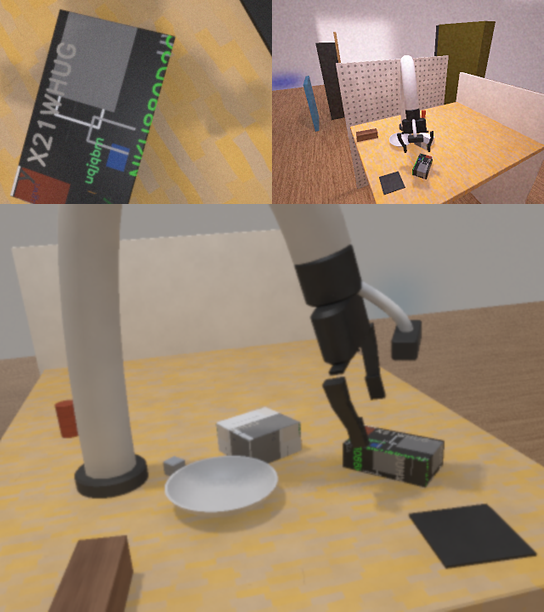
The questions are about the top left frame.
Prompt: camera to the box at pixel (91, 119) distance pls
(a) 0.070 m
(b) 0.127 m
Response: (b) 0.127 m

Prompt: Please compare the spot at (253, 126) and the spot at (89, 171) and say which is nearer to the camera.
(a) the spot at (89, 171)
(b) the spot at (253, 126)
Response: (a) the spot at (89, 171)

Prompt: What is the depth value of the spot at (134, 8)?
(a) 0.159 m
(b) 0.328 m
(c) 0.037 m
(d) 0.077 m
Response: (a) 0.159 m

